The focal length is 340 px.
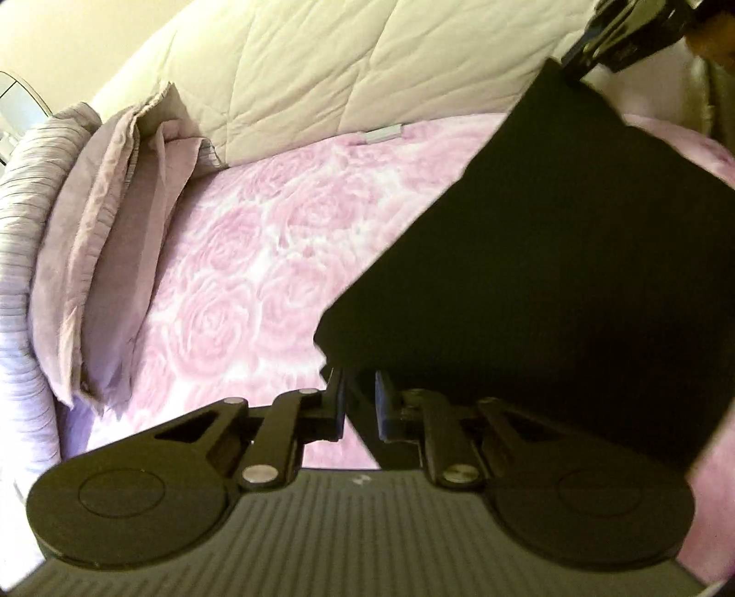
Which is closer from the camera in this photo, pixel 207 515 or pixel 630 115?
pixel 207 515

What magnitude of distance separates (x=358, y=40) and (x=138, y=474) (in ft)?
1.083

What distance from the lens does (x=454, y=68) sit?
0.775 ft

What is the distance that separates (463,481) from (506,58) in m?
0.304

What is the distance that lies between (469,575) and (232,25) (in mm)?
420

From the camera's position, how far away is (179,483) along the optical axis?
0.181 ft

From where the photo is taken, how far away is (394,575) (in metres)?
0.040

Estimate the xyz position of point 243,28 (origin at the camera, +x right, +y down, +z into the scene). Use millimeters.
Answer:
(-124, -282, 246)

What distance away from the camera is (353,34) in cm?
23.5

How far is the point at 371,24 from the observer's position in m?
0.225

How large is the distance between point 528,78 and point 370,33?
0.465 feet

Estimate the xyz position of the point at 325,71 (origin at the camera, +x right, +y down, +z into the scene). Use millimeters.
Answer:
(-39, -219, 267)

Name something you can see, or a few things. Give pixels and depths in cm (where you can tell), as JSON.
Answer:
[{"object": "ribbed lilac cover", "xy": [23, 275]}, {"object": "cream quilted comforter", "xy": [345, 69], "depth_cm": 26.1}, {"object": "pink rose-patterned bedspread", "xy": [239, 275]}]

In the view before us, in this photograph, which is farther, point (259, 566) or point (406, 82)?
point (406, 82)

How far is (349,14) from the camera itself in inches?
8.73

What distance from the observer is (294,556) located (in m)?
0.043

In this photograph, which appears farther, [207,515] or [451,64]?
[451,64]

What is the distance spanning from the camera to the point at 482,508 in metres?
0.053
